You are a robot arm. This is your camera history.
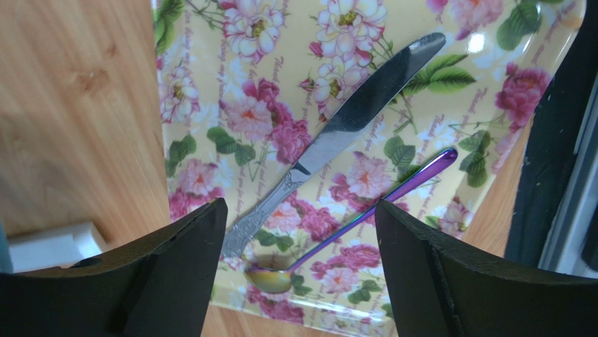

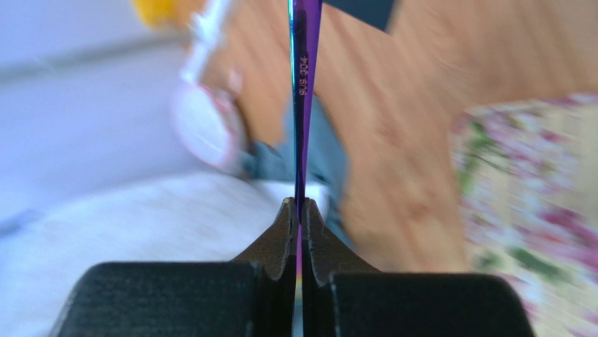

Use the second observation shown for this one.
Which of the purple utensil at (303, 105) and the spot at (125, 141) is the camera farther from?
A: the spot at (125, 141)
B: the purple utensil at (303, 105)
A: the spot at (125, 141)
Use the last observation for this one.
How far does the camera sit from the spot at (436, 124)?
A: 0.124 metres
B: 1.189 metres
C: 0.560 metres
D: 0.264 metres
D: 0.264 metres
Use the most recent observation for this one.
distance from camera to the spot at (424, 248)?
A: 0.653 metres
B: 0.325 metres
B: 0.325 metres
